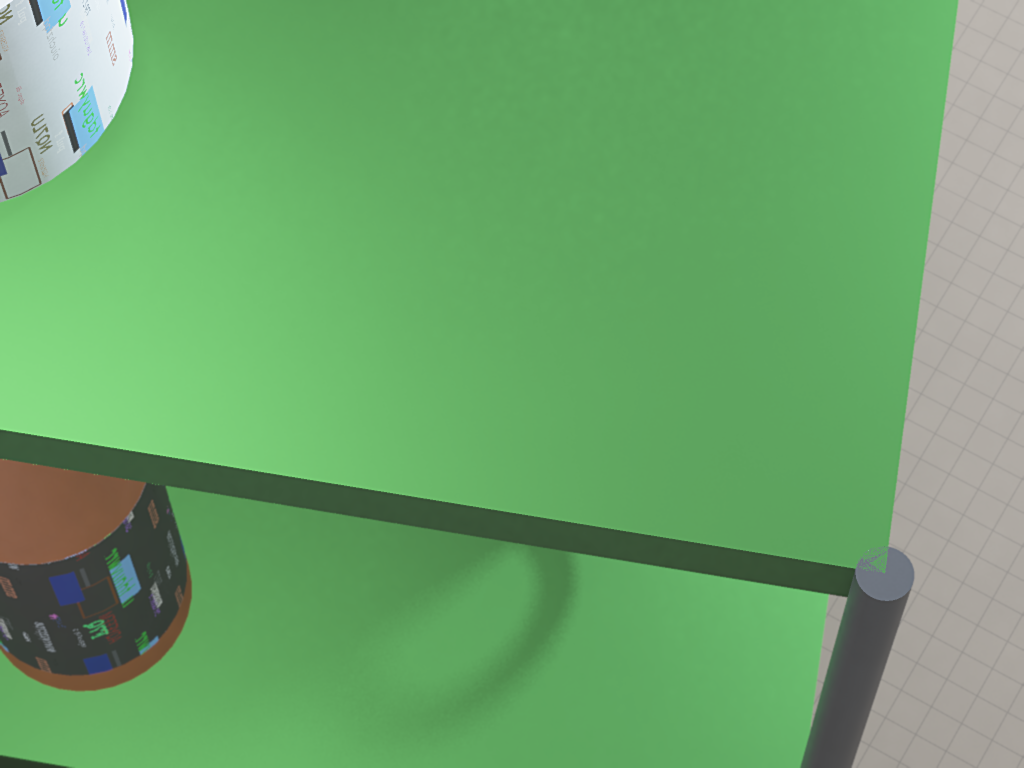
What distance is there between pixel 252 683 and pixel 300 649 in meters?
0.019

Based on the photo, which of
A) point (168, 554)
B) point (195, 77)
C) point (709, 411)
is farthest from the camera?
point (168, 554)

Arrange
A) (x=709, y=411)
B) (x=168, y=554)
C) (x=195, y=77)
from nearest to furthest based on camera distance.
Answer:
(x=709, y=411) < (x=195, y=77) < (x=168, y=554)

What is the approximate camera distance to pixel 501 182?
0.658 metres

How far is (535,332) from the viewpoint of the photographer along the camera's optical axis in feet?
2.099

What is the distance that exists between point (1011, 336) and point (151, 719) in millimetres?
330

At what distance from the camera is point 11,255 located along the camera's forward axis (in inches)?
25.59

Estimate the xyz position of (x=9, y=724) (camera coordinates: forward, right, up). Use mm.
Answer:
(872, -163, -110)

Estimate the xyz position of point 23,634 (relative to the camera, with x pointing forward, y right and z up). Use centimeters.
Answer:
(83.6, -15.2, -7.8)

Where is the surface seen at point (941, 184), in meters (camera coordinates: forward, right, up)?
(0.981, 0.157, 0.073)

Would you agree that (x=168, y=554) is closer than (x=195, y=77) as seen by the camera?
No

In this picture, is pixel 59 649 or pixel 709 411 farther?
pixel 59 649

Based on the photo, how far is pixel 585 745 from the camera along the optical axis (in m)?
0.867

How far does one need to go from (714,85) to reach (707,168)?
24mm

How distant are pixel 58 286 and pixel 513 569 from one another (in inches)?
11.21

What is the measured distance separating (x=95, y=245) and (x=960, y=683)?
37.4 cm

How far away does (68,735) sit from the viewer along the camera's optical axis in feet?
2.855

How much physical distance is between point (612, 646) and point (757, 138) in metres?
0.265

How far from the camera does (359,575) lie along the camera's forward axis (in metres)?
0.894

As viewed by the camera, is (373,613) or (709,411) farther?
(373,613)

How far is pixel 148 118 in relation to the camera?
0.667 m

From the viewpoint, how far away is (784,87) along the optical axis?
0.670 metres

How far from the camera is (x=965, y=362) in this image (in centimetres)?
94.8
